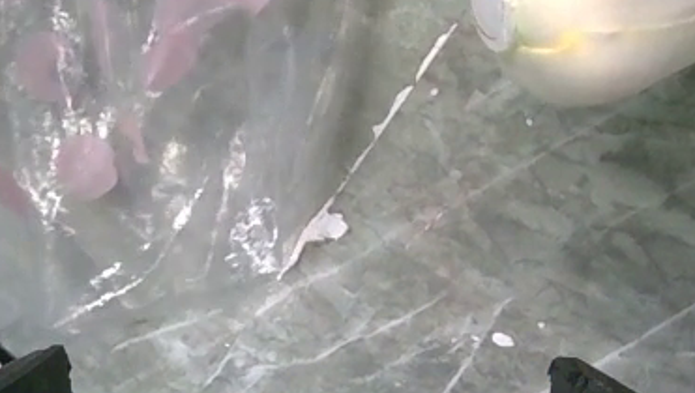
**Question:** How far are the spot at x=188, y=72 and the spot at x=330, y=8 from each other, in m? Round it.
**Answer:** 0.06

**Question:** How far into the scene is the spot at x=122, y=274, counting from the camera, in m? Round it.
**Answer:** 0.33

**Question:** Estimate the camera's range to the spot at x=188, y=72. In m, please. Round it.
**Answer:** 0.32

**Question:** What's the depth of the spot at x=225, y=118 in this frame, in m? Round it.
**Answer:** 0.32

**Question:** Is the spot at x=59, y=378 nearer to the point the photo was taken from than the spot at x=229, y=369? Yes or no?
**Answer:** Yes

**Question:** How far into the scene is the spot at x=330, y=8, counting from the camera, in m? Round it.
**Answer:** 0.31

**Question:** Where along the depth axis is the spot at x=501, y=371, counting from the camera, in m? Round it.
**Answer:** 0.31

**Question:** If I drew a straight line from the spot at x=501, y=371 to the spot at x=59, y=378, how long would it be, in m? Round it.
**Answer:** 0.20

